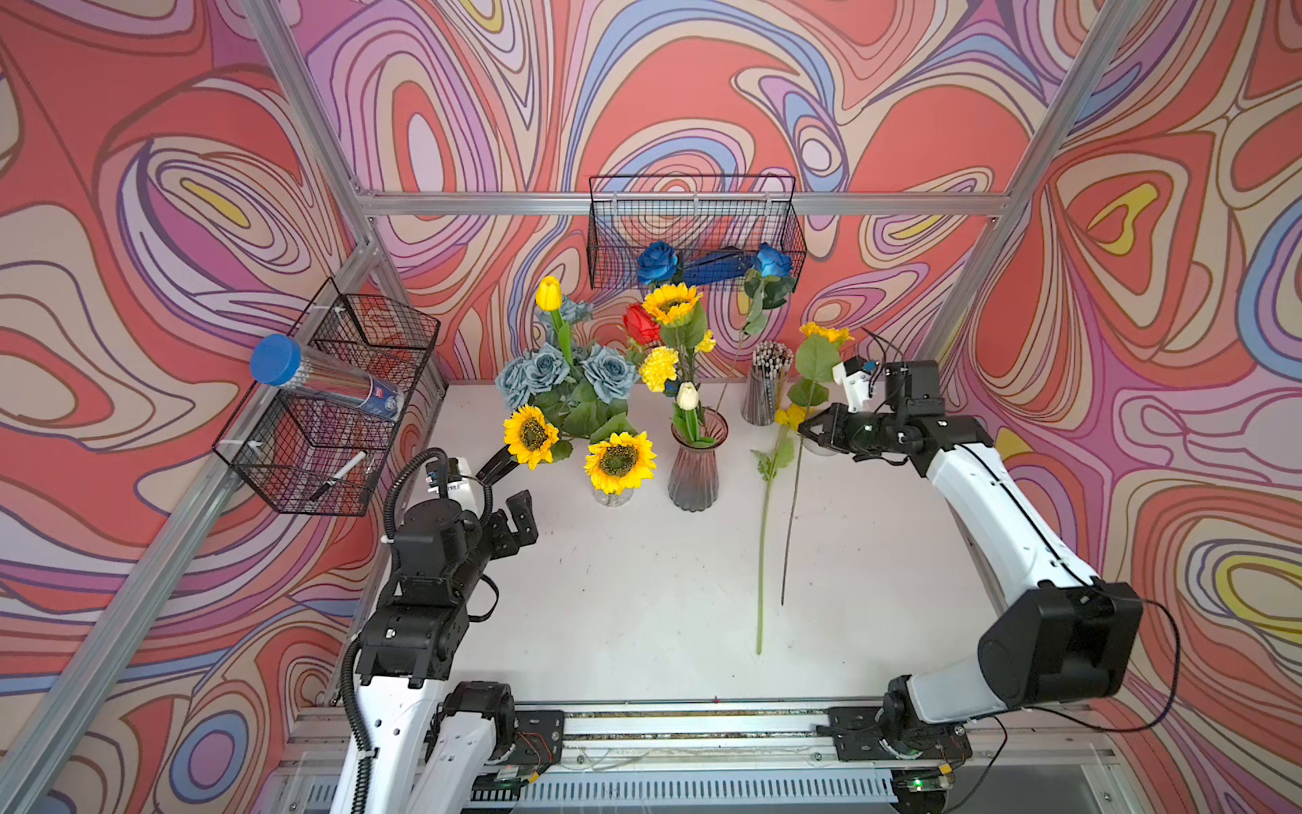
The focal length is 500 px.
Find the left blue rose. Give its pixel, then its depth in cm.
(657, 262), 75.5 cm
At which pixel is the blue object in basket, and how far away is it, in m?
(726, 264), 0.908 m
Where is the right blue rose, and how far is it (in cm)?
(770, 282), 77.6 cm
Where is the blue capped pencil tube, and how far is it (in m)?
(278, 359), 0.640 m
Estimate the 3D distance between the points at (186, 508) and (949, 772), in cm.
106.3
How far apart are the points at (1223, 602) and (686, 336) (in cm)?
73.7
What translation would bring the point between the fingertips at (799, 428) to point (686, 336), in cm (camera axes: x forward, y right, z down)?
-6.1, -19.2, -14.2
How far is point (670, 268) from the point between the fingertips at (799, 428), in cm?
33.4
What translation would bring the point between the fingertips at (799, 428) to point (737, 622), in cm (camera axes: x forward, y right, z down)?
3.6, -9.8, 33.7
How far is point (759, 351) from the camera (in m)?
1.025
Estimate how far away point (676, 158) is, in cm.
87.6
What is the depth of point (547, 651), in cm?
83.2
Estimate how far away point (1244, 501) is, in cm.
55.9
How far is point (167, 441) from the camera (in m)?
0.569
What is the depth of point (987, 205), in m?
0.912
